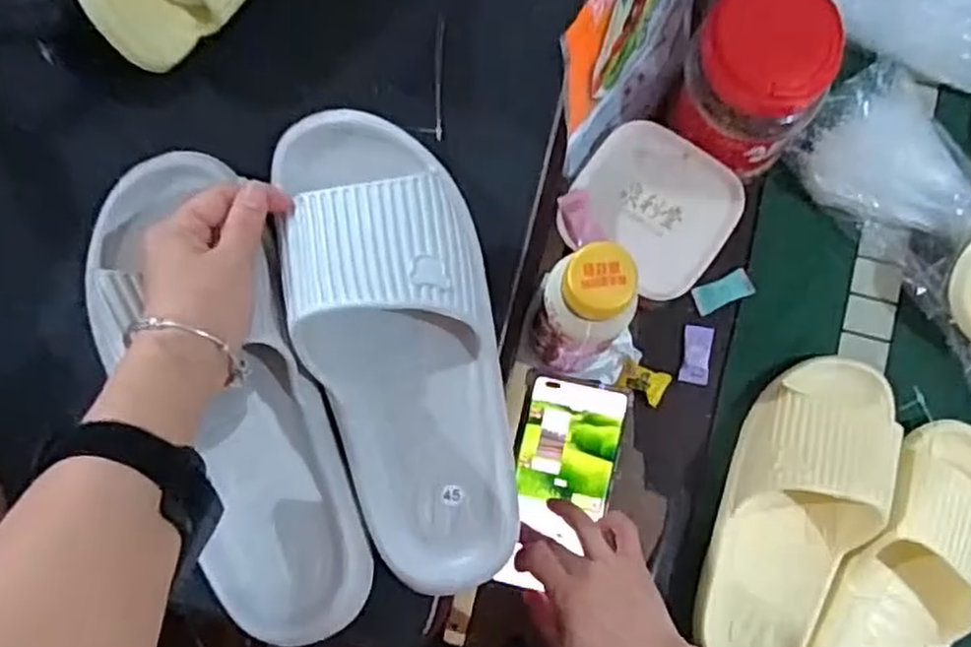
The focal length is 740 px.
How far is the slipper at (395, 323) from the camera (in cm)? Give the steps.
Edges: (355, 112), (434, 597)
Real span across the line of sight ≈ 28.2 cm
Apparent span = √((434 − 355)² + (597 − 112)²) = 491 px
Depth = focal length × real span / apparent span = 740 × 28.2 / 491 = 42.5 cm
